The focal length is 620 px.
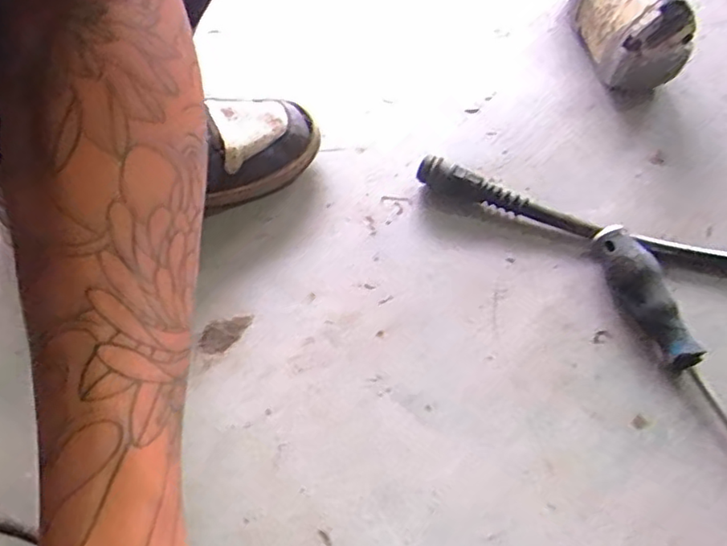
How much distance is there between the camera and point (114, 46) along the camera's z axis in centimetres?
20.0

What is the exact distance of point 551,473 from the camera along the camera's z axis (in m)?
0.414

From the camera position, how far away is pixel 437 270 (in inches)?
19.42

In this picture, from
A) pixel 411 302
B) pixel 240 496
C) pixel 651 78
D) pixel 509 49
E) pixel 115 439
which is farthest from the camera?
pixel 509 49

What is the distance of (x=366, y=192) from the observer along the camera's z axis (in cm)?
53.0

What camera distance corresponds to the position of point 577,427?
16.92 inches

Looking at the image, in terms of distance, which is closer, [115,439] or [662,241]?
[115,439]

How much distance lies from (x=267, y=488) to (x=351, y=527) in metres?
0.062

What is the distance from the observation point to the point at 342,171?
542 millimetres

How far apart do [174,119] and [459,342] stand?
0.994 ft

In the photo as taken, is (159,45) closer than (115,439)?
No

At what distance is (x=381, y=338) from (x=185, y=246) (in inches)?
10.44

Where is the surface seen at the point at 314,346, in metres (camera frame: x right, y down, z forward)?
(-0.037, 0.056, 0.464)

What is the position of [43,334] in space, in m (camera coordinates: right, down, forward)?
(-0.106, 0.020, 0.200)

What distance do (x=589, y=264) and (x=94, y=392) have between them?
1.280 ft

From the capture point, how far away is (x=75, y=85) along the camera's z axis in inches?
7.73

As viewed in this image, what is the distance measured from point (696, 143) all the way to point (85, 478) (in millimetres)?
558

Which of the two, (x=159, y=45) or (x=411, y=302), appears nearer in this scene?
(x=159, y=45)

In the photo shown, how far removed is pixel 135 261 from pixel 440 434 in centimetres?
28.4

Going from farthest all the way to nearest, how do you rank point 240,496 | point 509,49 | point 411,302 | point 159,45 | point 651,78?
point 509,49, point 651,78, point 411,302, point 240,496, point 159,45

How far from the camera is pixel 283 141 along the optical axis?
1.692 ft

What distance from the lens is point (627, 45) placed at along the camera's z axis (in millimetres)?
543

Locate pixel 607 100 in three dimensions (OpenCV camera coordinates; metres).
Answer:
(0.228, -0.161, 0.591)
